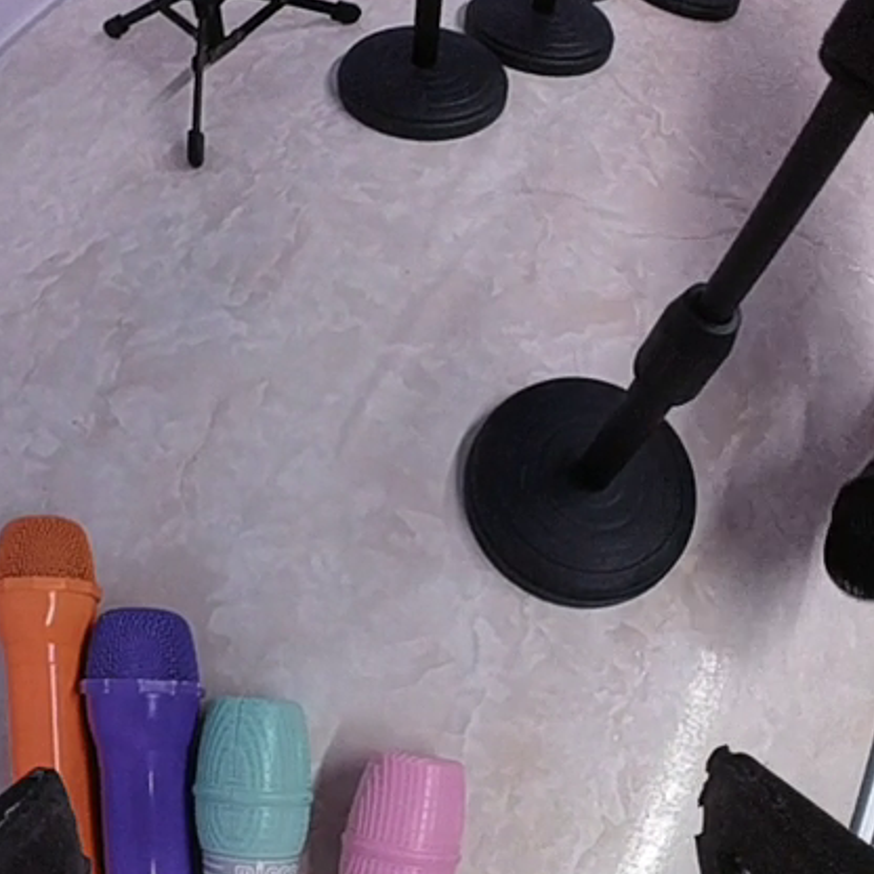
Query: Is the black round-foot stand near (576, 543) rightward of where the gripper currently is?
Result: yes
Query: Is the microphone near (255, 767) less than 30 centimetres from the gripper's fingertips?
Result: yes
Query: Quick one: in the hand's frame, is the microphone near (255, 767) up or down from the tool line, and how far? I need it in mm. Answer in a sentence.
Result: In the gripper's frame, the vertical correction needed to align with the microphone near (255, 767) is 125 millimetres down.
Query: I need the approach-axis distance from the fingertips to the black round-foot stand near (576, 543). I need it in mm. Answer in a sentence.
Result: Moving straight along its axis, the tool tip reaches the level of the black round-foot stand near (576, 543) after 200 millimetres.
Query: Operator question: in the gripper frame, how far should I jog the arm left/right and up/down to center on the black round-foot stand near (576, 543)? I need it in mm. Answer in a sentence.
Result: The in-plane displacement from the gripper axis to the black round-foot stand near (576, 543) amounts to 85 millimetres to the right and 89 millimetres down.
